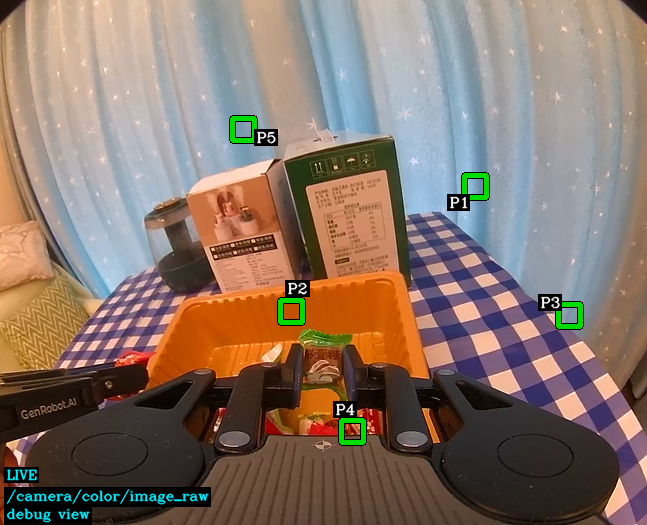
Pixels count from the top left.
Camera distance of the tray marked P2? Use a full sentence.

From the viewpoint of this photo, the tray marked P2 is 341 mm away.

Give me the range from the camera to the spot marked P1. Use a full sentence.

Along the camera's viewing axis, the spot marked P1 is 622 mm out.

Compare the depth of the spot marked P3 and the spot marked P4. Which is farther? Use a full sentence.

Comparing the spot marked P3 with the spot marked P4, the object at greater depth is the spot marked P3.

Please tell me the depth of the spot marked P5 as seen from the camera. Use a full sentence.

From where the picture was taken, the spot marked P5 is about 685 mm away.

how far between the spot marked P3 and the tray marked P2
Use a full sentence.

The spot marked P3 and the tray marked P2 sit about 845 mm from each other.

